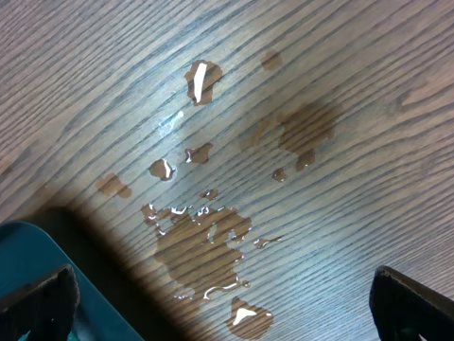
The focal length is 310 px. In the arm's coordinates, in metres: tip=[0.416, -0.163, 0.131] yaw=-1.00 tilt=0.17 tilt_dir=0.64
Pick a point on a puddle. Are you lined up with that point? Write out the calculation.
Puddle: pixel (204, 74)
Going straight down, the gripper lands at: (225, 169)
Offset right in the image ≈ -0.014 m
Offset up in the image ≈ 0.067 m
Image right, in the arm's axes = (cos(yaw), sin(yaw)) = (cos(-1.00), sin(-1.00)) = (0.540, -0.841)
Image up, in the arm's axes = (-sin(yaw), cos(yaw)) = (0.841, 0.540)
Move = offset right × image right + offset up × image up = -0.014 × (0.540, -0.841) + 0.067 × (0.841, 0.540) = (0.049, 0.048) m
New position = tip + move = (0.416, -0.163) + (0.049, 0.048) = (0.465, -0.115) m
Length of the move = √(0.049² + 0.048²) = 0.069 m
Lined up (within 0.02 m)? 0.069 ≥ 0.02, so no
